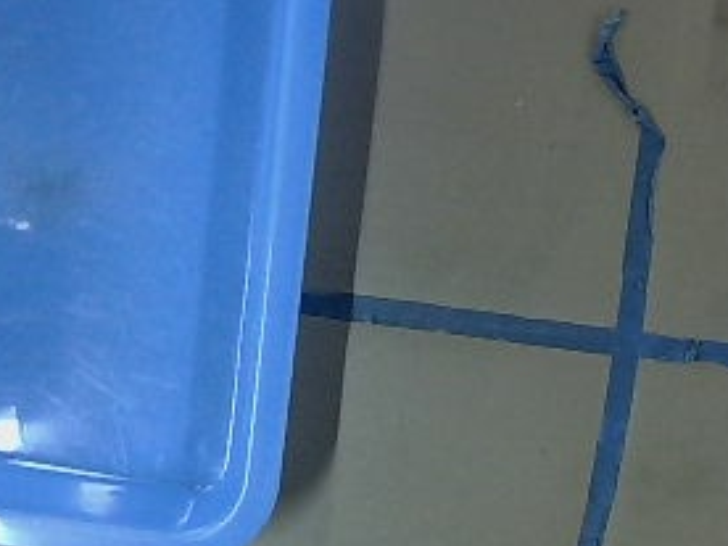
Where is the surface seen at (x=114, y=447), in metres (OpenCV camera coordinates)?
(-0.094, 0.066, 0.477)

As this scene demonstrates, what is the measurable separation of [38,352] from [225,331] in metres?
0.07

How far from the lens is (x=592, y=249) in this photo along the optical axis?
448 mm

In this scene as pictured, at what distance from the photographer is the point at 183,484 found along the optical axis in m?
0.47

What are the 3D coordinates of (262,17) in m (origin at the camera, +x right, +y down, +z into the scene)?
(-0.035, -0.091, 0.458)

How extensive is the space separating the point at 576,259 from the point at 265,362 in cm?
11.9

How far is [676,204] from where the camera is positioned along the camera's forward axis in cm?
44.3

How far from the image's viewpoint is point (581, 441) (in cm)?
45.4

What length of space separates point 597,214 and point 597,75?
50 mm

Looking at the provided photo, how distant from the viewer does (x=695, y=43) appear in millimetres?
438

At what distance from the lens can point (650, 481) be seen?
45.1 centimetres

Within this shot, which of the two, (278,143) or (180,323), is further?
(180,323)

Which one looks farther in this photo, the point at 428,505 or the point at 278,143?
the point at 428,505

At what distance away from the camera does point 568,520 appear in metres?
0.46

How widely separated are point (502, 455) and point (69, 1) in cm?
22.7

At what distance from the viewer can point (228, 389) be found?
47.0 cm

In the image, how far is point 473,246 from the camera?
0.45 meters

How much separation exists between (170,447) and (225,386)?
32 millimetres

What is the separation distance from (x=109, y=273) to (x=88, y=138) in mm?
49

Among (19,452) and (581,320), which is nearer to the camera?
(581,320)

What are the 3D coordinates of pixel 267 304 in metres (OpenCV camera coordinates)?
(-0.033, 0.011, 0.434)
